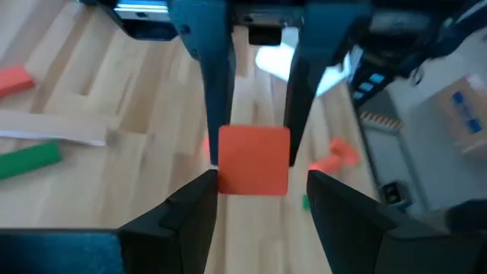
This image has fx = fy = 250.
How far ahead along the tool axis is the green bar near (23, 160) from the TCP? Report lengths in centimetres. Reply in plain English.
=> Something like 15.9 centimetres.
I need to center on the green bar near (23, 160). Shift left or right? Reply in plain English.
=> Going by the photo, left.
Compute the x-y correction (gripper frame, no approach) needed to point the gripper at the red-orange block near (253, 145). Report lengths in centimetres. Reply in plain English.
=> Translate 0.7 centimetres left and 1.6 centimetres up.
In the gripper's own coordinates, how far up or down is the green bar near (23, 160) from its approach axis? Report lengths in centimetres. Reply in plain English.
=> It's 6.4 centimetres down.
